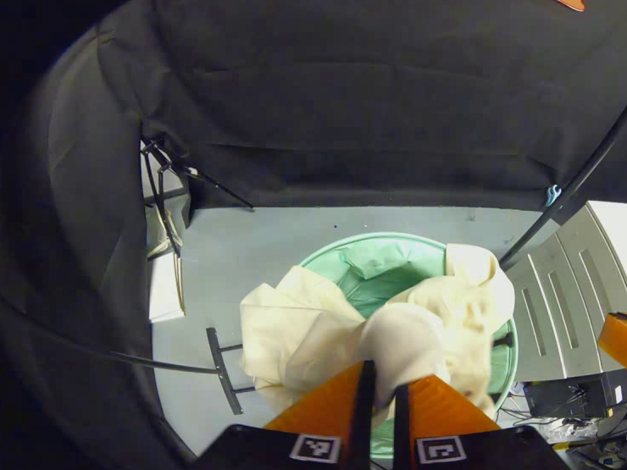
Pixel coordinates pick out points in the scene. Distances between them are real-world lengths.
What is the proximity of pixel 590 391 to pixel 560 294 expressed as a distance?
0.387 meters

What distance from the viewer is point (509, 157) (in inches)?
33.32

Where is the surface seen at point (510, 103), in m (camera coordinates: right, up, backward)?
(0.600, 0.516, -0.615)

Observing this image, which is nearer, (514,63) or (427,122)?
(514,63)

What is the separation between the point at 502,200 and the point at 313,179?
37.10 inches

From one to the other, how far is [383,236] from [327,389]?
0.432 metres

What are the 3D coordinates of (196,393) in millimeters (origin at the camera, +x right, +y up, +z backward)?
(-490, -631, -776)

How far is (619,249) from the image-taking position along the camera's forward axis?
0.918 feet

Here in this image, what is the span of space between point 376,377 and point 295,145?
2.921ft

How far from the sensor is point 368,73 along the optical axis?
0.622 metres

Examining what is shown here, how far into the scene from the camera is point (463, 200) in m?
1.134

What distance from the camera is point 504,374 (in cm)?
31.7

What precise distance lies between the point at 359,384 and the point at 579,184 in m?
0.535

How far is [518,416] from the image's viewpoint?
602 mm

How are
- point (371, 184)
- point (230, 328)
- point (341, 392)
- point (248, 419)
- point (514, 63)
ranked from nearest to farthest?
point (341, 392)
point (514, 63)
point (248, 419)
point (230, 328)
point (371, 184)

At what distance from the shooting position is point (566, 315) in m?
0.416

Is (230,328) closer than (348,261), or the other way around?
(348,261)

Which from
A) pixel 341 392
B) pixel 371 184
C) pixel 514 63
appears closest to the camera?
pixel 341 392

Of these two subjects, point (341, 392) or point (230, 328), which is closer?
point (341, 392)

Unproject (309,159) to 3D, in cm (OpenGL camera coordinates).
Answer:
(-2.5, 30.7, -95.0)

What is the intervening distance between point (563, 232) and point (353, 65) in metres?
0.749

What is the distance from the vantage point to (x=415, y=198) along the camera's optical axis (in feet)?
3.667

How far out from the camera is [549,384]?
0.516 meters
